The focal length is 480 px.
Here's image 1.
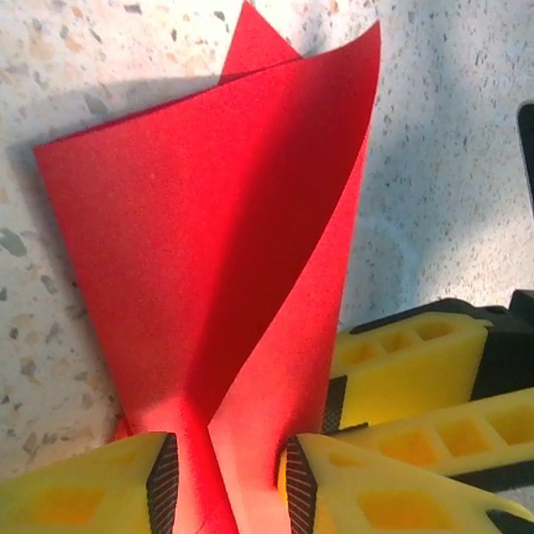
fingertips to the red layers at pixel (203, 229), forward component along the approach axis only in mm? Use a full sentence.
The approach depth from the fingertips to the red layers at pixel (203, 229) is about 23 mm.
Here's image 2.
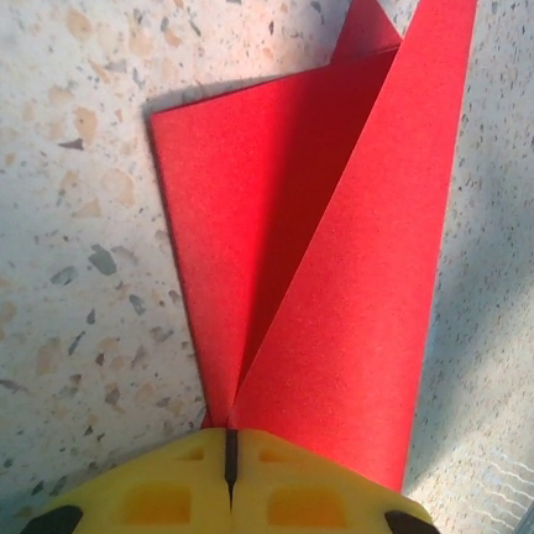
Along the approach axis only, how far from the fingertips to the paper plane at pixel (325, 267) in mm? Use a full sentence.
The remaining forward travel before the fingers are even with the paper plane at pixel (325, 267) is 19 mm.
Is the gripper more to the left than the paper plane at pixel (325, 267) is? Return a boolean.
True
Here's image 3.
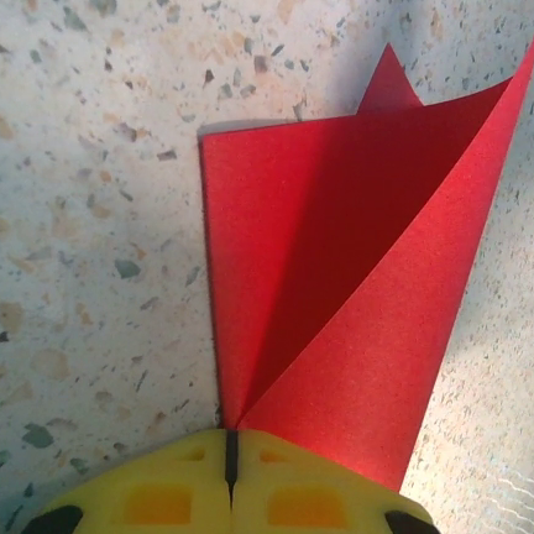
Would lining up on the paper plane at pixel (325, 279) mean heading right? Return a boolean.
True
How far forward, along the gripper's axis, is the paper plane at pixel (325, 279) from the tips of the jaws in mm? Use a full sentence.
The fingertips would draw level with the paper plane at pixel (325, 279) after a forward move of 18 mm.
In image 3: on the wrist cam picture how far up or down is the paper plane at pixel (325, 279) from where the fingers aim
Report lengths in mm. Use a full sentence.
The vertical component of the paper plane at pixel (325, 279)'s offset from the gripper axis, in the wrist image, is 29 mm up.
